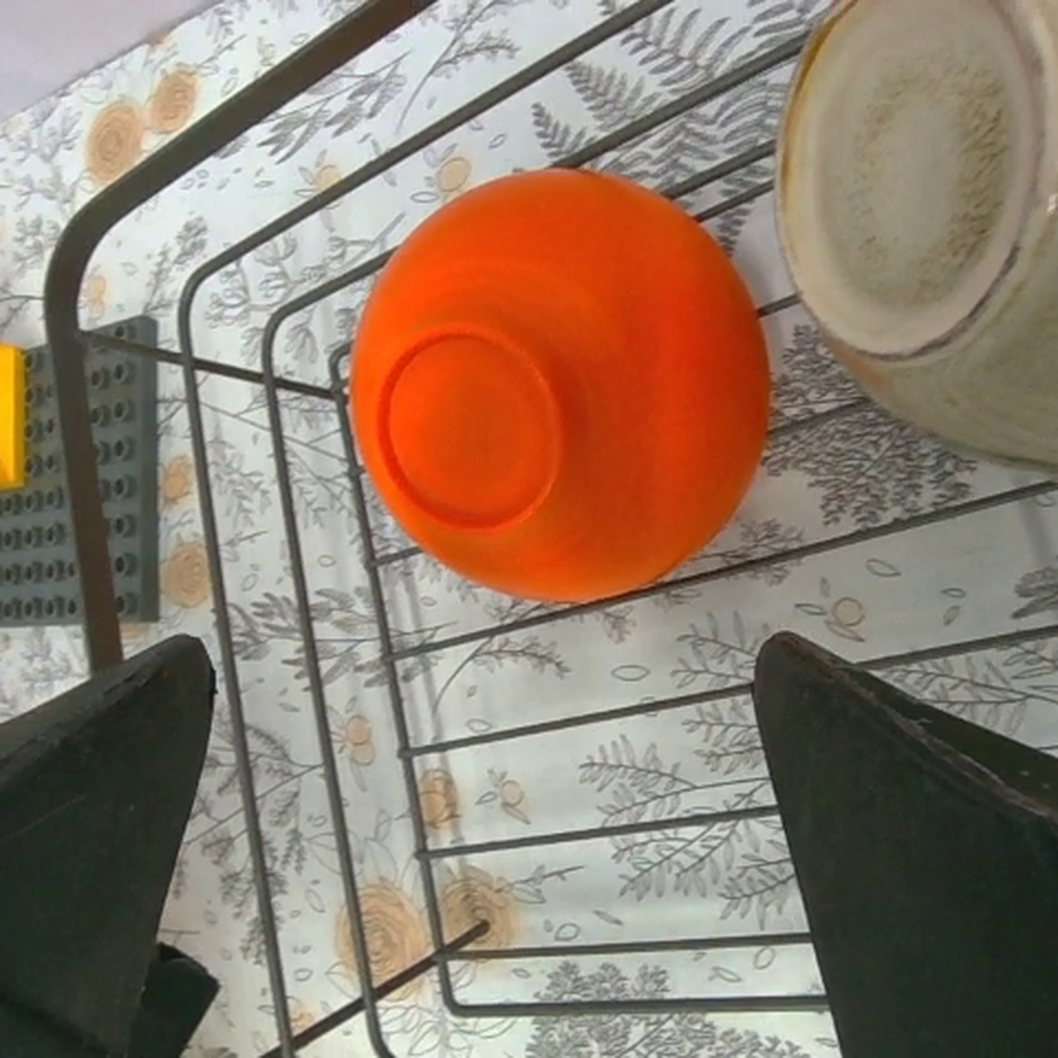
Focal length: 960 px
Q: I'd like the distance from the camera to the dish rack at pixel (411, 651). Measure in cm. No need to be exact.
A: 32 cm
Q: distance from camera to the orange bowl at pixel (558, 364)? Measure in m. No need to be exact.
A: 0.20 m
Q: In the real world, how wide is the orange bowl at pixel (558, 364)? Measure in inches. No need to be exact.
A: 4 in
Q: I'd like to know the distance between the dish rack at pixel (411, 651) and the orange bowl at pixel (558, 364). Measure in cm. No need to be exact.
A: 15 cm
